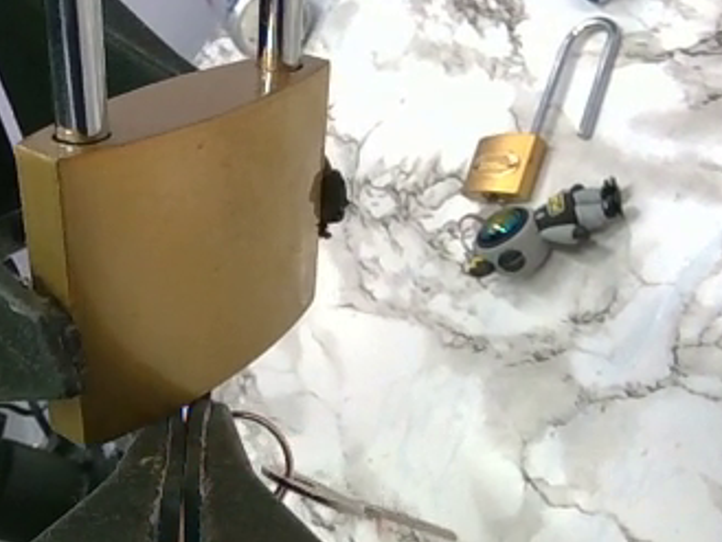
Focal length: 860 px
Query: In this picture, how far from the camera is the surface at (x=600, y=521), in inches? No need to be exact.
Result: About 11 in.
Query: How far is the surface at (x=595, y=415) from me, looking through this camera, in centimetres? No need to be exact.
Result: About 29 cm.
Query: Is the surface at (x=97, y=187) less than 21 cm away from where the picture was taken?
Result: Yes.
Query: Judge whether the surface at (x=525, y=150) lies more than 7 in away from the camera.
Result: Yes.
